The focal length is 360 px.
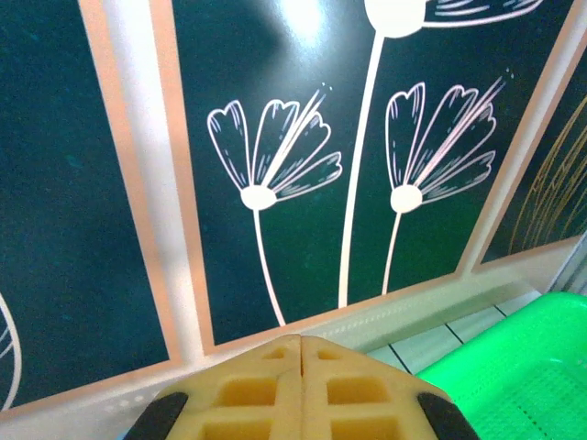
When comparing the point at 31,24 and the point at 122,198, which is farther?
the point at 122,198

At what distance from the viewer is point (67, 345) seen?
0.28 m

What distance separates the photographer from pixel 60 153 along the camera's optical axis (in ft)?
0.67

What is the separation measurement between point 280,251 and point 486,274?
1.094 ft

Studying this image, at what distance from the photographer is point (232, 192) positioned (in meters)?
0.26

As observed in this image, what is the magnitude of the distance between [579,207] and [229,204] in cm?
49.3

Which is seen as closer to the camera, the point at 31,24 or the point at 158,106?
the point at 31,24

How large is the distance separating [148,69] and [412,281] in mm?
359

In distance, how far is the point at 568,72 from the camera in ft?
1.08

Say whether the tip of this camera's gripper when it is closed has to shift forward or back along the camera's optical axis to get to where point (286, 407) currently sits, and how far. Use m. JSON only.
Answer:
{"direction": "back", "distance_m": 0.034}

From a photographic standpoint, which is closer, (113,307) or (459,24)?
(459,24)

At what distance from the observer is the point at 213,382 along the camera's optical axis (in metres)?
0.07

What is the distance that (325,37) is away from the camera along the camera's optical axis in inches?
8.86

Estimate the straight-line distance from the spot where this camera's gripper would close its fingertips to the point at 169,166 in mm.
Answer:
176

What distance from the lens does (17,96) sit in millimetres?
182

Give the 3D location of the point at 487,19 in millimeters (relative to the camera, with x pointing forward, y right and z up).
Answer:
(263, 143, 148)

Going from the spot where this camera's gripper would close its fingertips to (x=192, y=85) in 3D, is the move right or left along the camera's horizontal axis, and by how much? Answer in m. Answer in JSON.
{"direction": "left", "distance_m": 0.060}

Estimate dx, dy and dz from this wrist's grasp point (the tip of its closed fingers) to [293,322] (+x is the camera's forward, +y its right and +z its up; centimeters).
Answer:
(29.2, 0.1, -7.2)

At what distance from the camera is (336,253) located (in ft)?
1.14

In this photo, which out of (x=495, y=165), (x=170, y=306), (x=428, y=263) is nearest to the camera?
(x=170, y=306)

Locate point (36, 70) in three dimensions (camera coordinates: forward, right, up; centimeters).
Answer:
(17.9, -12.7, 7.6)

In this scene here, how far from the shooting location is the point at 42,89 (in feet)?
0.60

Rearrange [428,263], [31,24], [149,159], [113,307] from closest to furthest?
[31,24] < [149,159] < [113,307] < [428,263]

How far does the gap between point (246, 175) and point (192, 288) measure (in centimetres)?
11.0

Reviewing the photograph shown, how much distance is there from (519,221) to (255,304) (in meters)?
0.35

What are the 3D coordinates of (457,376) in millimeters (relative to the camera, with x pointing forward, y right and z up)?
(371, 171, -159)

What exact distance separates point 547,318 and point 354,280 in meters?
0.26
